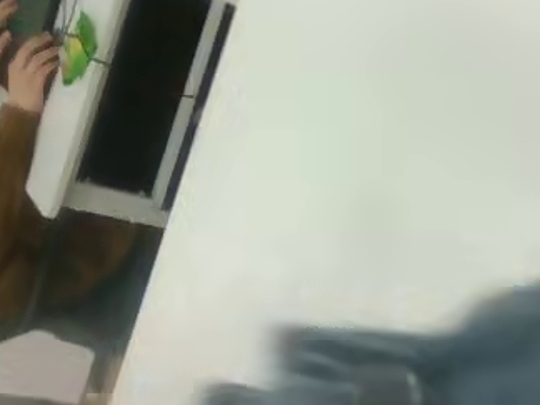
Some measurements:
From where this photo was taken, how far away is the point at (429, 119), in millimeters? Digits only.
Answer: 581
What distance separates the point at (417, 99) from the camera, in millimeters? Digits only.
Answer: 595
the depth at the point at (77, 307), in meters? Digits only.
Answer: 2.10
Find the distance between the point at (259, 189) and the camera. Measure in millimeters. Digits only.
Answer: 754
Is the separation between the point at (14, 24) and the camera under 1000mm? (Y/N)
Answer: N
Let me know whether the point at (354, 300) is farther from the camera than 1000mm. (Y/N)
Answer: N
